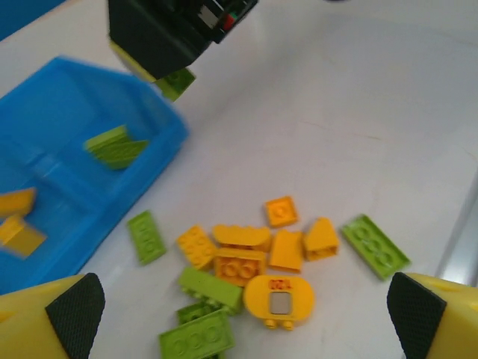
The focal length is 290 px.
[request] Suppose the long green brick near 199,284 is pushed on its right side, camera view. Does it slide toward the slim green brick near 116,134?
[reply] Yes
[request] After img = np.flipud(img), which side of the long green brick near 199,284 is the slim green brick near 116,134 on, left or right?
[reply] Left
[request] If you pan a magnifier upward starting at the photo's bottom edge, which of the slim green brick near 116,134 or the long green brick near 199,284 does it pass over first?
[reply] The long green brick
